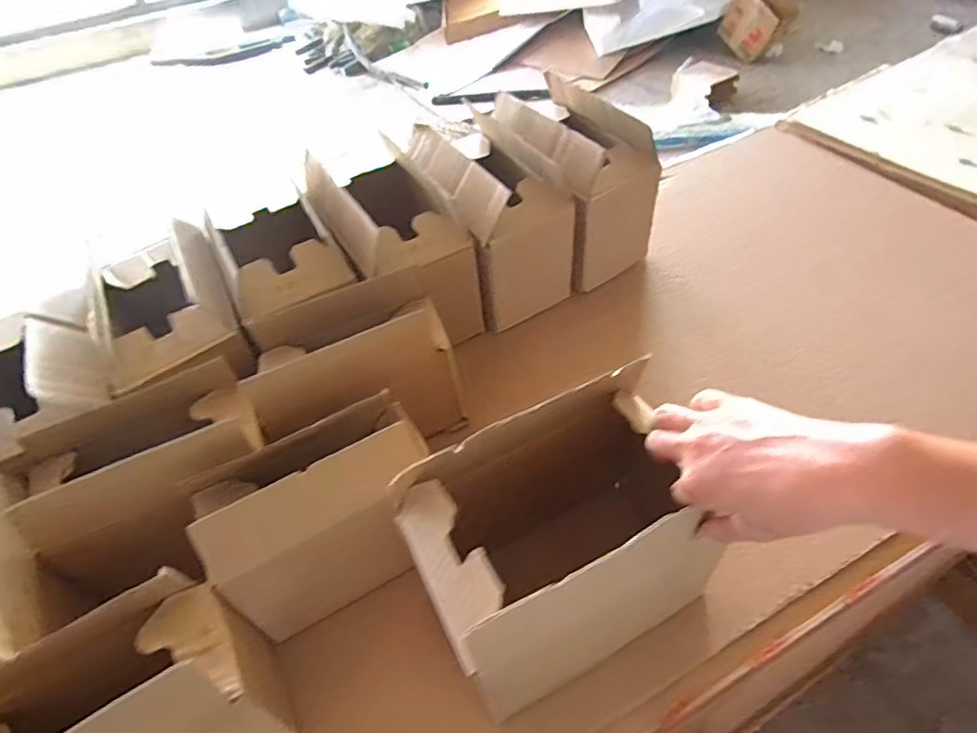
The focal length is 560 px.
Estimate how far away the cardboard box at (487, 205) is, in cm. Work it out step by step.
Opposite edges: (417, 125), (522, 323)
Real size ≈ 30.7 cm
Size in pixels = √((522 − 417)² + (323 − 125)²) = 224 px
Depth = focal length × real size ÷ size in pixels = 560 × 30.7 ÷ 224 = 76.8 cm
